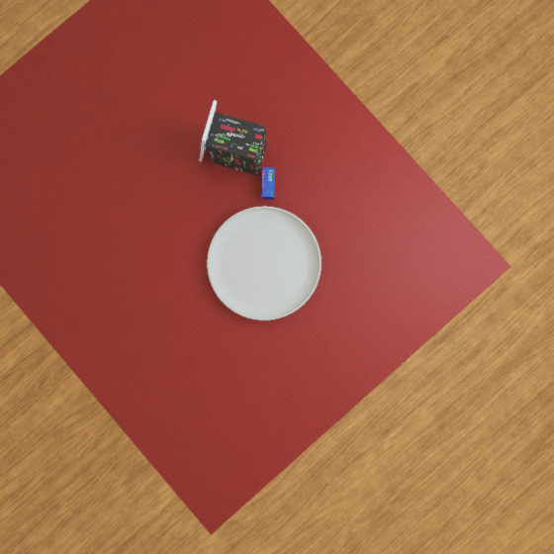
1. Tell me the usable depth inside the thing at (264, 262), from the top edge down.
14 mm.
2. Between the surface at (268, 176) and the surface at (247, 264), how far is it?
161 mm.
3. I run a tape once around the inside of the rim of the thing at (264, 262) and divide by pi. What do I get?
196 mm.
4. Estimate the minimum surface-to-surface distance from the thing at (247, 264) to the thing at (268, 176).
17 mm.
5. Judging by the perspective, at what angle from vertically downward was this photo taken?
2 deg.
